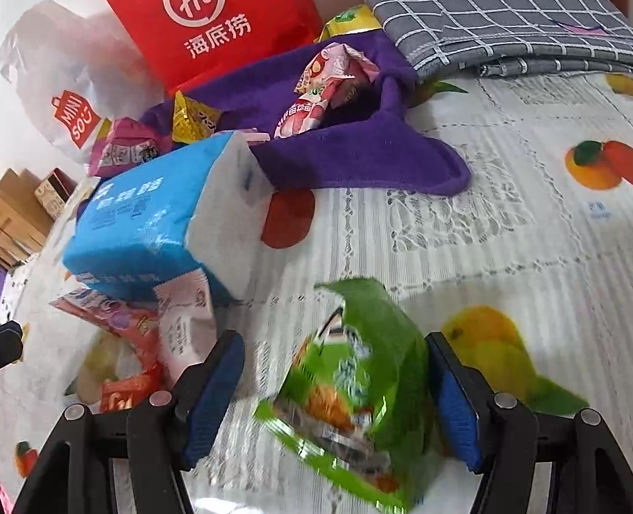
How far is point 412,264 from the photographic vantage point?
15.0 centimetres

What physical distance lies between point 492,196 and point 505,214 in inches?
0.57

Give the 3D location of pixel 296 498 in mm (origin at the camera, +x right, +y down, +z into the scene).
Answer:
(-10, 99, 102)

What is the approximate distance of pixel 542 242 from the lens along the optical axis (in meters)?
0.127

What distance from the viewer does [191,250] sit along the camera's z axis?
141 mm

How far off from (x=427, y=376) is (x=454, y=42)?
268 millimetres

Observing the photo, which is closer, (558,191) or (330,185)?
(558,191)

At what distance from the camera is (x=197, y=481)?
0.385ft

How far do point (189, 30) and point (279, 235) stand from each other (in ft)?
1.062

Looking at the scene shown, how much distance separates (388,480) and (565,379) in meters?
0.082

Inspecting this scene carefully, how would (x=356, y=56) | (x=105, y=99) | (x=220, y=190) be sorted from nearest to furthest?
(x=220, y=190) < (x=356, y=56) < (x=105, y=99)

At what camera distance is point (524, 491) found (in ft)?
0.129

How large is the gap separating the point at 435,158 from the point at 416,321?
93 mm

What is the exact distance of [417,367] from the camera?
92 mm

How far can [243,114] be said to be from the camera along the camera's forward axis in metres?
0.317

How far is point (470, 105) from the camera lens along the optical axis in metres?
0.204

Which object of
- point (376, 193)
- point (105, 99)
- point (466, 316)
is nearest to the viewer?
point (466, 316)

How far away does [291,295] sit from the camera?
165mm

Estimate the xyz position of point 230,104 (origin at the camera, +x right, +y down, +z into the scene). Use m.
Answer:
(-0.109, -0.189, 0.351)

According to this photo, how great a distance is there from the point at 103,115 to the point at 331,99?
38.4cm

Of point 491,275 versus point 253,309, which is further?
point 253,309

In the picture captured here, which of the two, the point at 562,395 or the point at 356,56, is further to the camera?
the point at 356,56

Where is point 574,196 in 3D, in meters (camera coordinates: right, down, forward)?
(0.144, -0.034, 0.132)
